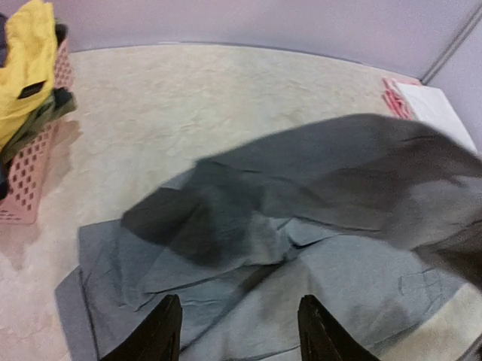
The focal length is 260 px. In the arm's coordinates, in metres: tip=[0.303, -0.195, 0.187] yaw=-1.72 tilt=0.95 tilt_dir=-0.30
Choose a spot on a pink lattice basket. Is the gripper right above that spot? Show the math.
Pink lattice basket: at (19, 208)
Spot straight below the gripper: (203, 306)
Gap right in the picture ≈ -0.217 m
Gap up in the picture ≈ 0.070 m
Picture right, in the arm's axes = (cos(yaw), sin(yaw)) = (cos(-1.72), sin(-1.72)) = (-0.149, -0.989)
Picture up, in the arm's axes = (-sin(yaw), cos(yaw)) = (0.989, -0.149)
Move = gap right · picture right + gap up · picture up = -0.217 · (-0.149, -0.989) + 0.070 · (0.989, -0.149) = (0.102, 0.204) m
New position = tip + move = (0.303, -0.195) + (0.102, 0.204) = (0.405, 0.009) m
Length of the move = √(0.102² + 0.204²) = 0.228 m
Lined up (within 0.02 m)? 0.228 ≥ 0.02, so no
